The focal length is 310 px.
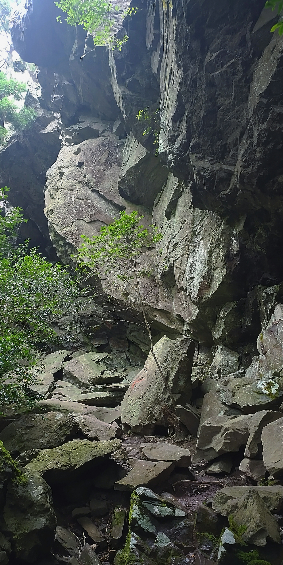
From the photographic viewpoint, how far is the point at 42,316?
992 centimetres

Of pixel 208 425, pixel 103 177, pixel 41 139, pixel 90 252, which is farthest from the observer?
pixel 41 139

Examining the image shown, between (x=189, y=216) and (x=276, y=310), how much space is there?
15.5 ft

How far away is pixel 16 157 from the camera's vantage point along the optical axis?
66.4 ft

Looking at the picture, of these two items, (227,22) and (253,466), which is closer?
(253,466)

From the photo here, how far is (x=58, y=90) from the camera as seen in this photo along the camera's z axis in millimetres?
18922

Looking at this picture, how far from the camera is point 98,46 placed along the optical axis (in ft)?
50.8

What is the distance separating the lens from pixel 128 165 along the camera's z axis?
1399 cm

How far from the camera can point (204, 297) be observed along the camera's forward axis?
9016 millimetres

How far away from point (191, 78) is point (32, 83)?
1920cm

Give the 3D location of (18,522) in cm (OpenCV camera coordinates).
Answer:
(-132, 259, 328)

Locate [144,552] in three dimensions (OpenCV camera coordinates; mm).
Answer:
(34, 2888, 3262)

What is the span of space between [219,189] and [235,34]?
3455 mm

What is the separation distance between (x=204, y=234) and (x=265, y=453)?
6.55 metres

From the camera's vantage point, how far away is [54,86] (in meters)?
19.1

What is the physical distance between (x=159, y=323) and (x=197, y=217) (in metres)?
4.42

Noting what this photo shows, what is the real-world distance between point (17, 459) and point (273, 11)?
9.57 m

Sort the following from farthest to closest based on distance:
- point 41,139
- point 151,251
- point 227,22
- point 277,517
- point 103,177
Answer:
1. point 41,139
2. point 103,177
3. point 151,251
4. point 227,22
5. point 277,517

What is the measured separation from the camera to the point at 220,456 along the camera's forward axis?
5.25 meters

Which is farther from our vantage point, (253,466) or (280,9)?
(253,466)

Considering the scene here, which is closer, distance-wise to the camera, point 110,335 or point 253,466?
point 253,466

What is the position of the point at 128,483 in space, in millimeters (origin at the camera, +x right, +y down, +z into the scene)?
(-182, 2841, 4301)

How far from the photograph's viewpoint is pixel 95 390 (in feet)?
36.7
